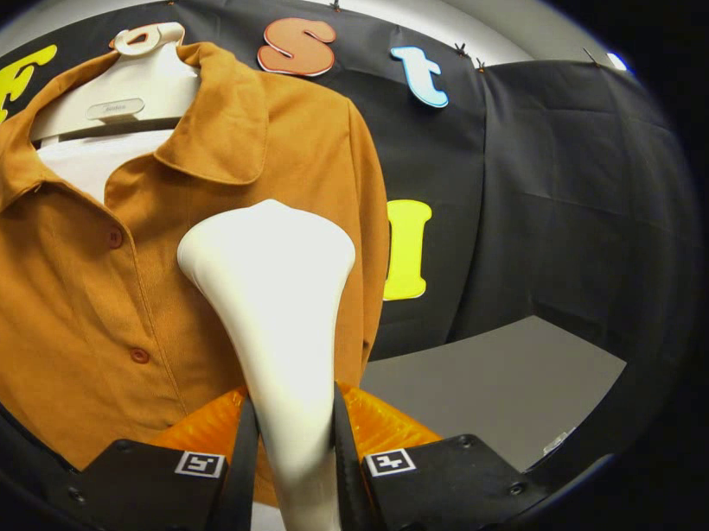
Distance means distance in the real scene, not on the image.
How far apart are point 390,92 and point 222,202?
785 mm

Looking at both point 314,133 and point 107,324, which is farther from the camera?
point 314,133

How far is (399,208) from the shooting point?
79.7 centimetres

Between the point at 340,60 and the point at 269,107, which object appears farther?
the point at 340,60

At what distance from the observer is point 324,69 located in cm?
57.3

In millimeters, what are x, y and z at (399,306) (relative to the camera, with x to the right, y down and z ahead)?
(147, 148, 899)

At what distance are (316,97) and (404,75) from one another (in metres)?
0.764

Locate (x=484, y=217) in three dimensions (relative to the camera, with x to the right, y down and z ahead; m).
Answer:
(0.504, -0.205, 0.989)

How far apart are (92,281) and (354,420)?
0.175m

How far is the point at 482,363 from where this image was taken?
403 millimetres

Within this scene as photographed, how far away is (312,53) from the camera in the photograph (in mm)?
543

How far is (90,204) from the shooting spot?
10.5 cm

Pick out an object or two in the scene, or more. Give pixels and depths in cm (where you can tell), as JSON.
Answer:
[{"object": "rust-orange collared shirt", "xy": [83, 287], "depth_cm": 11.6}, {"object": "pale hanger form", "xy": [125, 103]}, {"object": "cream garment steamer", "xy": [276, 306]}]

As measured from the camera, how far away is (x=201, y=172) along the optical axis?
5.31 inches

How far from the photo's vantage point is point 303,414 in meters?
0.103

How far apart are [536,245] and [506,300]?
26.2 centimetres

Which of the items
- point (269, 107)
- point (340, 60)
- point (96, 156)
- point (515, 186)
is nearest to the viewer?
point (96, 156)

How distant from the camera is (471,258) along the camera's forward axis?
1031 mm
